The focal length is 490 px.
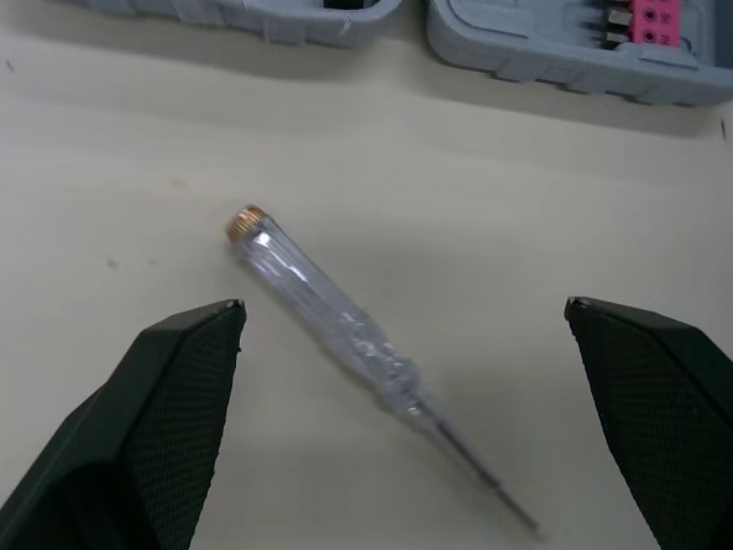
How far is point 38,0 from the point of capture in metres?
0.14

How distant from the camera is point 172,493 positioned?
0.07 meters

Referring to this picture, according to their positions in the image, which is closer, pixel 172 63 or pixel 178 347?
pixel 178 347

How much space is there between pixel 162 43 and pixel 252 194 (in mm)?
53

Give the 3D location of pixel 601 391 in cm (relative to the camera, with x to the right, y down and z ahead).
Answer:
(4.3, 2.2, 8.9)

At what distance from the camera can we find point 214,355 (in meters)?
0.09

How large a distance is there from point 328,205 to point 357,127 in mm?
26

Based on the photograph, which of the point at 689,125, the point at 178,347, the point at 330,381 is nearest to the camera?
the point at 178,347

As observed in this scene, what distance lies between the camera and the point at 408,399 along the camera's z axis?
141 mm

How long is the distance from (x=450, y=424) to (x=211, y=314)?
0.08 metres

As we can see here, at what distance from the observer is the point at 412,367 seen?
0.14 meters

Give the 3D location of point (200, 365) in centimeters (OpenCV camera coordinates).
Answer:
(-2.7, 1.5, 7.9)

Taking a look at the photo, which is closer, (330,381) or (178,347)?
(178,347)

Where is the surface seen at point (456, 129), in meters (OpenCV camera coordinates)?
(0.028, -0.046, 0.154)

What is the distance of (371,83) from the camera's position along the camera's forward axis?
15.1 centimetres

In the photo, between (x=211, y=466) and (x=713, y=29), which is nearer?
(x=211, y=466)

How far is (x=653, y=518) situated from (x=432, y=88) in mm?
129

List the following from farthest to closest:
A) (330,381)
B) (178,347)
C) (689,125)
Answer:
(689,125) > (330,381) > (178,347)

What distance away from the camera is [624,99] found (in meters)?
0.17

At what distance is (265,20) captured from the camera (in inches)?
5.55

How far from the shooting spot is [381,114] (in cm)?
15.1
